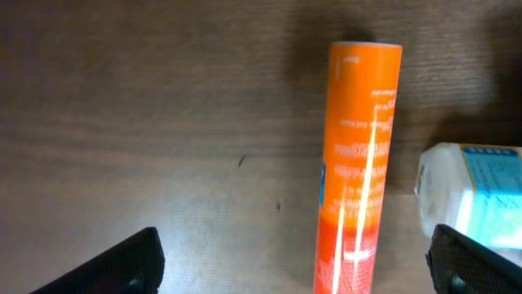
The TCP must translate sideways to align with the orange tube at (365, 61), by 1 in right.
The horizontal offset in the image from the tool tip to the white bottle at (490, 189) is 3 in right.
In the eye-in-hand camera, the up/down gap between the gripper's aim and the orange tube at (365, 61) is 2 in up.
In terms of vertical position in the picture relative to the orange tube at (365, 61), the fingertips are further down.
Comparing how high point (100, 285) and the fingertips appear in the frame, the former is lower.
